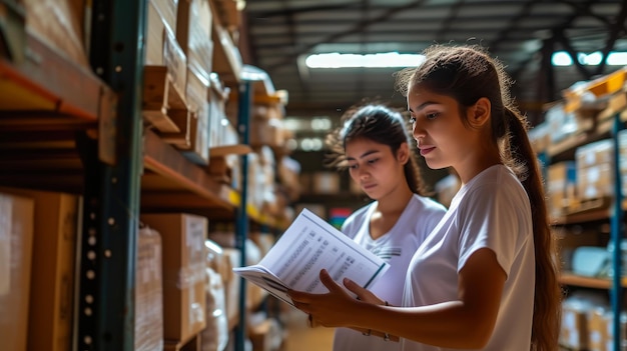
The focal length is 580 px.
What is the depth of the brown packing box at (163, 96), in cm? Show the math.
Edges: (165, 65), (165, 133)
True span: about 16.2 cm
Apparent span = 133 - 65 = 68 px
Depth = focal length * true span / apparent span = 580 * 16.2 / 68 = 138.2 cm
